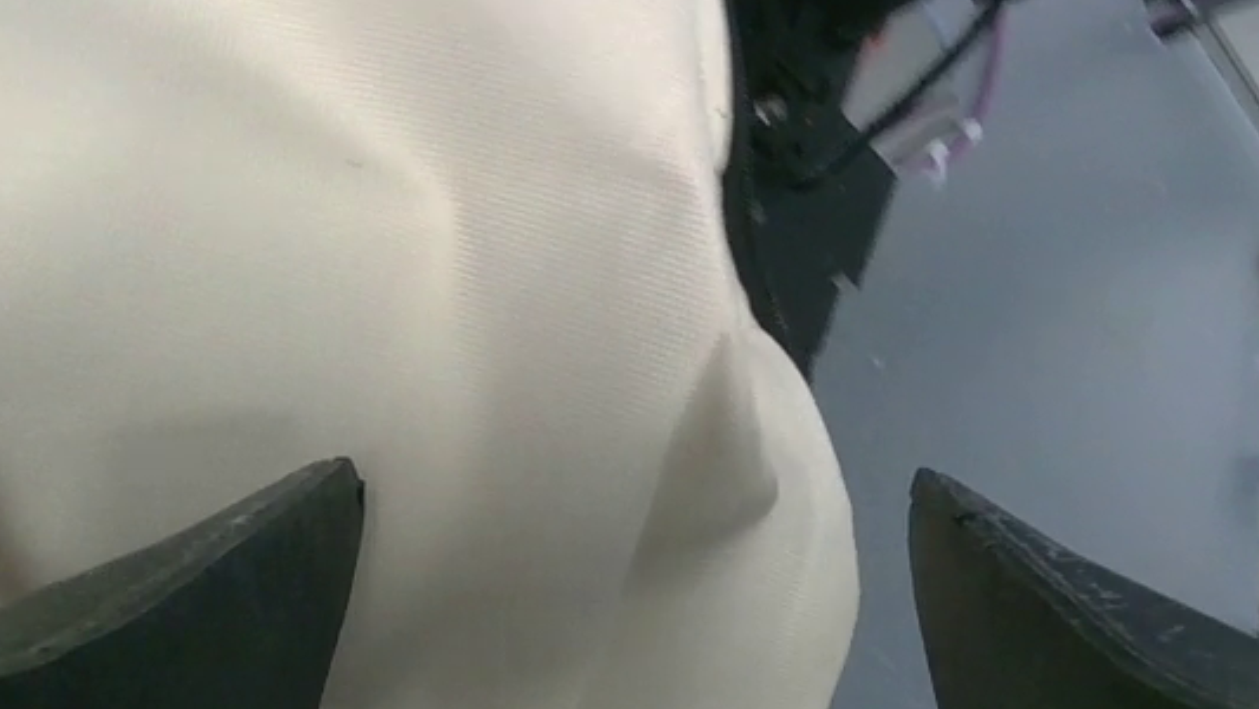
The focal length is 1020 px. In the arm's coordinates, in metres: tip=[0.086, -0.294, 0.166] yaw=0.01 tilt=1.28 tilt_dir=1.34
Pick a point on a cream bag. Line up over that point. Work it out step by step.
Cream bag: at (147, 152)
Where the gripper would land: (503, 520)
Error right in the picture ≈ -0.065 m
Error up in the picture ≈ 0.049 m
Picture right, in the arm's axes = (cos(yaw), sin(yaw)) = (cos(0.01), sin(0.01)) = (1.000, 0.010)
Picture up, in the arm's axes = (-sin(yaw), cos(yaw)) = (-0.010, 1.000)
Move = error right · picture right + error up · picture up = -0.065 · (1.000, 0.010) + 0.049 · (-0.010, 1.000) = (-0.065, 0.048) m
New position = tip + move = (0.086, -0.294) + (-0.065, 0.048) = (0.021, -0.246) m
Distance to move = √((-0.065)² + 0.048²) = 0.081 m
Lined up to begin with (within 0.02 m)? 0.081 ≥ 0.02, so no
